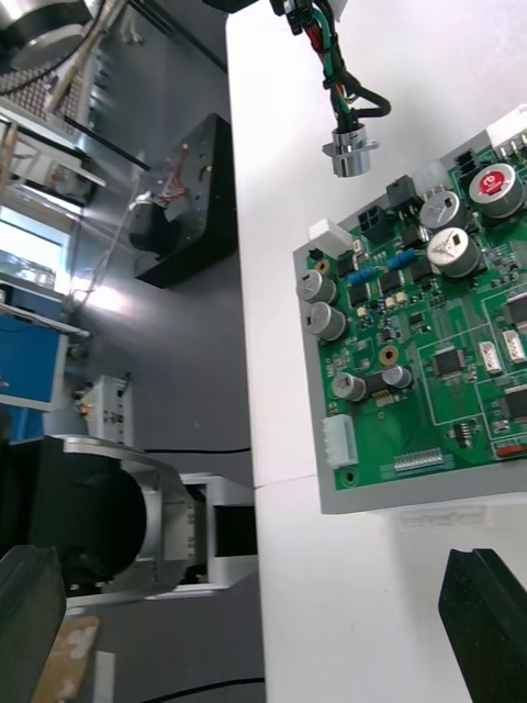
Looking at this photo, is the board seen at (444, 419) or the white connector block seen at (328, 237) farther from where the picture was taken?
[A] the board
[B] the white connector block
B
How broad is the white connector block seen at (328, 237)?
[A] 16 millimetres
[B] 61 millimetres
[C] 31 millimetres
A
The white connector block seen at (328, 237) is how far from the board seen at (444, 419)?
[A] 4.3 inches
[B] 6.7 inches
A
